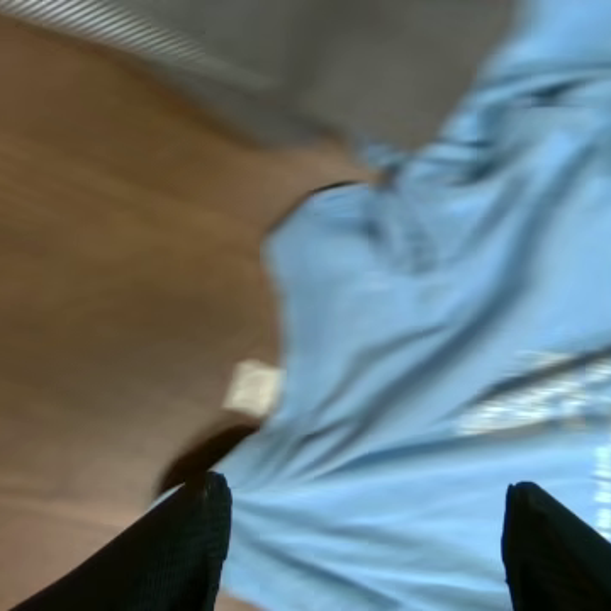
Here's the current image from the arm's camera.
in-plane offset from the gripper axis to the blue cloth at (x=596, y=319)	12.5 cm to the right, then 6.7 cm down
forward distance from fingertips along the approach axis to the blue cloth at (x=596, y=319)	19.8 cm
